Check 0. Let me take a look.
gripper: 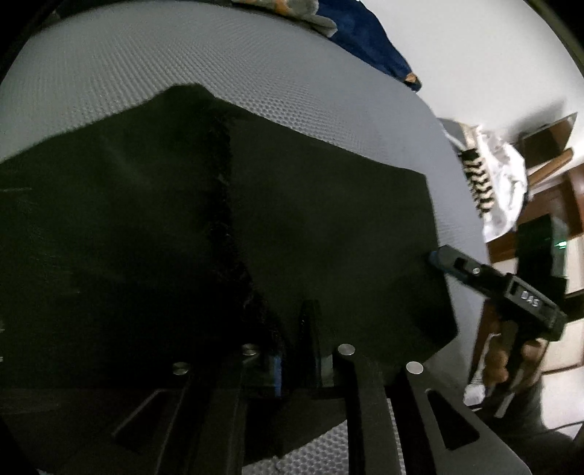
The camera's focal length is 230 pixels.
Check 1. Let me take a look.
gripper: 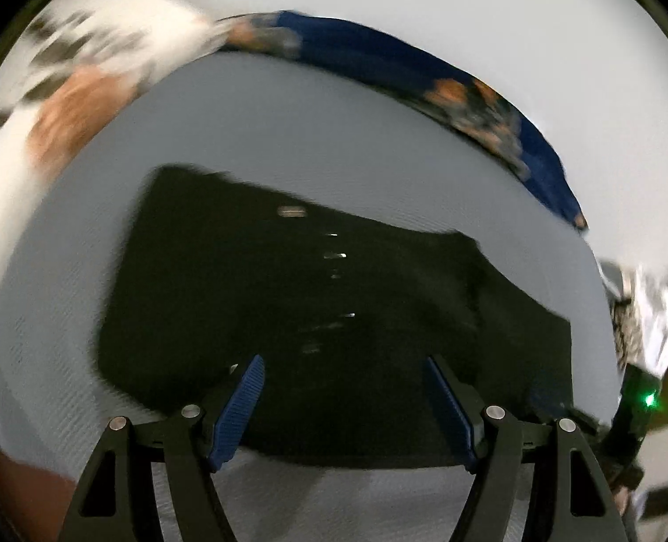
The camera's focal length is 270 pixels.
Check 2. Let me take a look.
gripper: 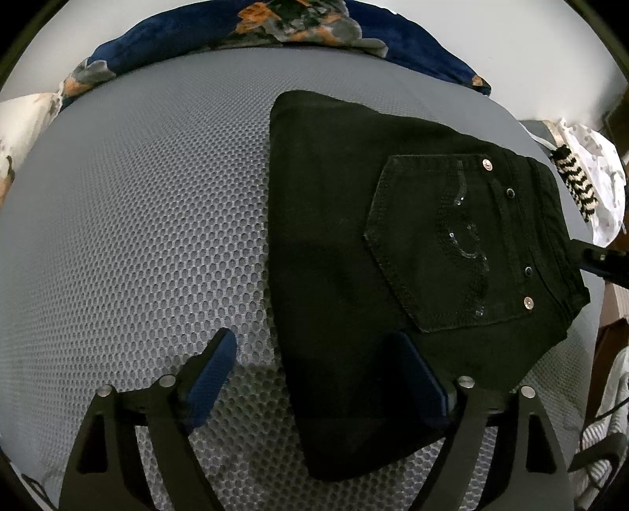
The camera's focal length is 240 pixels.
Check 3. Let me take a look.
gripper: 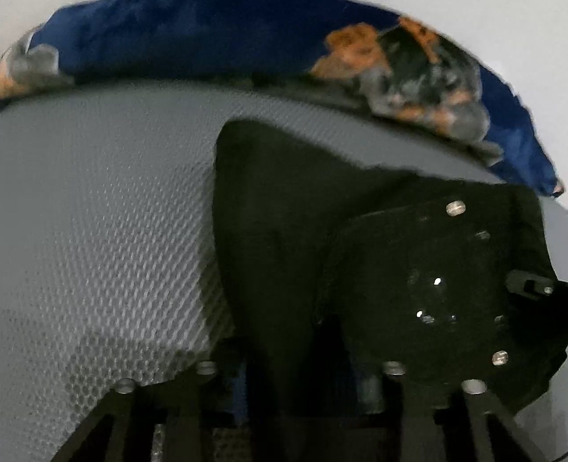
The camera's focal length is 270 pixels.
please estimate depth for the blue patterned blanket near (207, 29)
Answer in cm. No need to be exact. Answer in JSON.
{"result_cm": 17}
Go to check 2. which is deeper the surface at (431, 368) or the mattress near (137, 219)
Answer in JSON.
{"result": "mattress near (137, 219)"}
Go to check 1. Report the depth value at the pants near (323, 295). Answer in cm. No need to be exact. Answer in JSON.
{"result_cm": 20}
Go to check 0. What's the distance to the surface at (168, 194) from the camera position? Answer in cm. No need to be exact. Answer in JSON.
{"result_cm": 11}
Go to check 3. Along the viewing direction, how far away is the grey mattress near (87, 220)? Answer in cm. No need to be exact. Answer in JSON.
{"result_cm": 14}
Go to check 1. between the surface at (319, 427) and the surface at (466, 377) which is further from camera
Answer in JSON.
{"result": "surface at (466, 377)"}
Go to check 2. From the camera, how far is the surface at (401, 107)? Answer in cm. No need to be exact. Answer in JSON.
{"result_cm": 25}
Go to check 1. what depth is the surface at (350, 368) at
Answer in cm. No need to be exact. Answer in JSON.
{"result_cm": 18}
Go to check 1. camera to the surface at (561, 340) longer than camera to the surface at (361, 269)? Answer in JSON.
{"result": true}
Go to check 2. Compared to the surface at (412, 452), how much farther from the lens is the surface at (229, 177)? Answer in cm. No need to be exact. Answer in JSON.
{"result_cm": 7}
